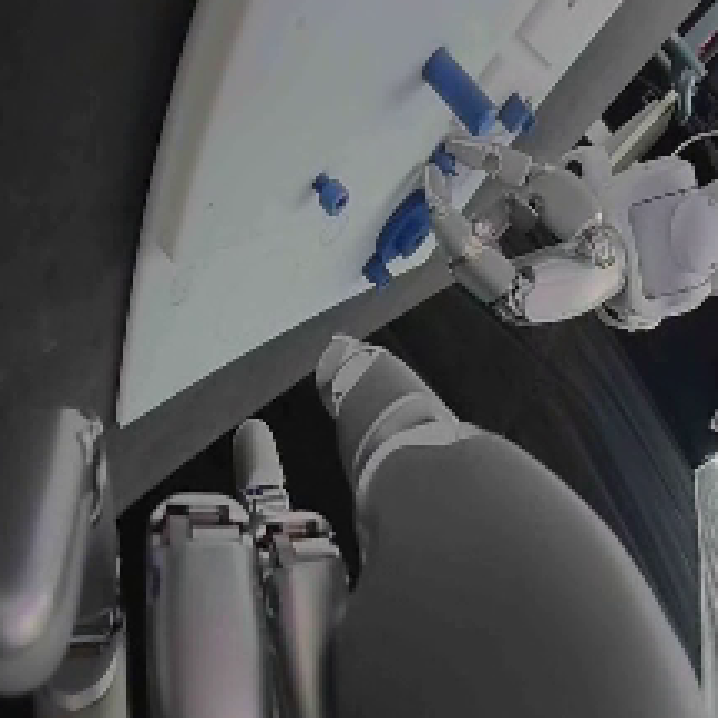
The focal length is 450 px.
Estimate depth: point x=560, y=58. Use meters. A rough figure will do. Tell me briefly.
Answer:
The range from the camera to point x=560, y=58 is 0.34 m.
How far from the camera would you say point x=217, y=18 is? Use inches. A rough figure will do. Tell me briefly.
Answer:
The depth of point x=217, y=18 is 5 in.
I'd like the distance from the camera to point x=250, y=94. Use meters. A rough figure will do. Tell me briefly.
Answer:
In camera coordinates, point x=250, y=94 has a depth of 0.13 m.
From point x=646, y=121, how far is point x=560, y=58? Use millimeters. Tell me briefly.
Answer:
The Euclidean distance from point x=646, y=121 to point x=560, y=58 measures 1308 mm.
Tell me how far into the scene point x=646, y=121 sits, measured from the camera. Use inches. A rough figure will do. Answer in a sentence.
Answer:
Relative to the camera, point x=646, y=121 sits at a depth of 50 in.
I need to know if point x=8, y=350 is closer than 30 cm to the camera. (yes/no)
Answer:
yes
